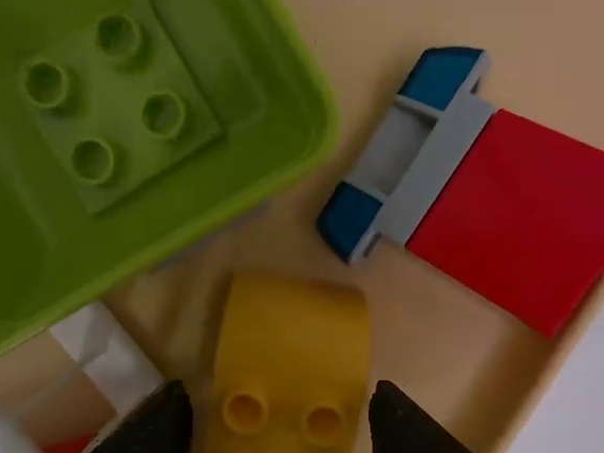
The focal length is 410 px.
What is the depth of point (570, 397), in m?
0.106
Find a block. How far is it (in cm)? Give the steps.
Position in the image: (291, 357)
Edges: (212, 386), (361, 407)
Size in the image = sqrt((361 - 212)^2 + (407 - 386)^2) = 150 px
Physical size ≈ 2.9 cm
Distance = focal length * physical size / size in the image = 410 * 2.9 / 150 = 7.9 cm
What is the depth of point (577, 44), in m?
0.094
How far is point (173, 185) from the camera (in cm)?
7.9
